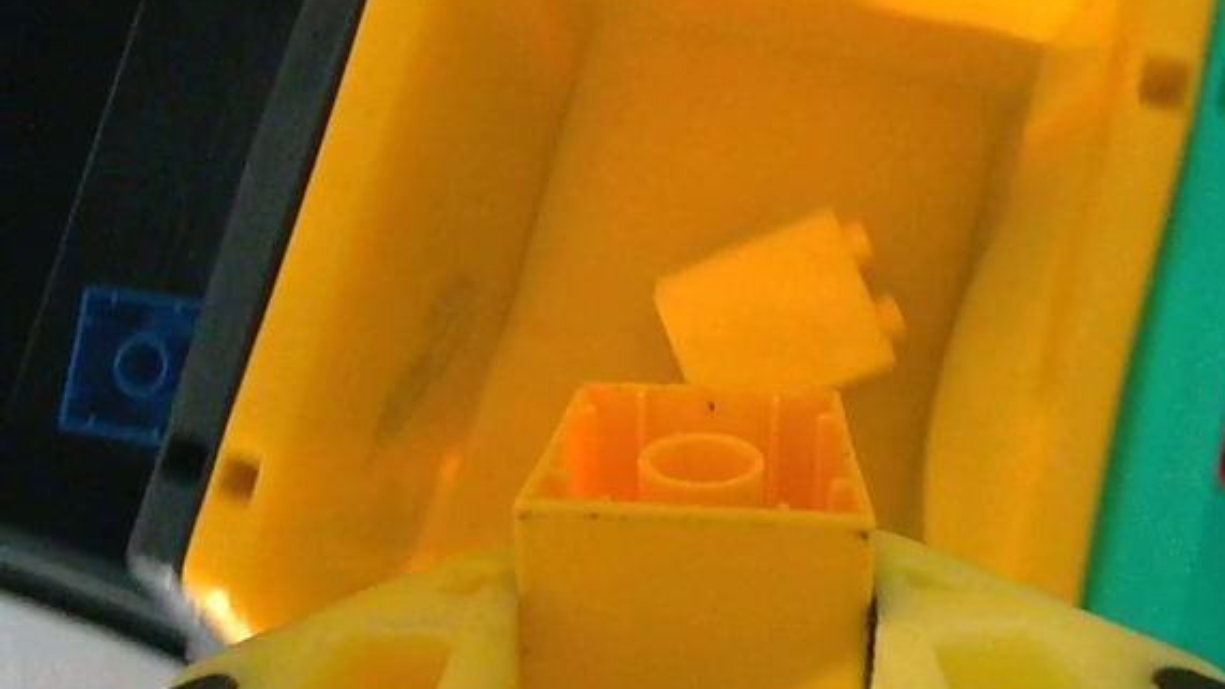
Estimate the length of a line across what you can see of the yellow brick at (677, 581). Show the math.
True span ≈ 3.1 cm
Opposite edges: (518, 581), (872, 581)
Apparent span = 872 - 518 = 354 px
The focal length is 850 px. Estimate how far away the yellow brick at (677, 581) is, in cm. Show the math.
Depth = focal length × true span / apparent span = 850 × 3.1 / 354 = 7.4 cm
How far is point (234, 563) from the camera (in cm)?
12.3
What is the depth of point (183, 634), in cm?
16.2
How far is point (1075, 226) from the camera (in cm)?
11.9
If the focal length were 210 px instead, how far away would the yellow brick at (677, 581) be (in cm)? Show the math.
Depth = focal length × true span / apparent span = 210 × 3.1 / 354 = 1.8 cm
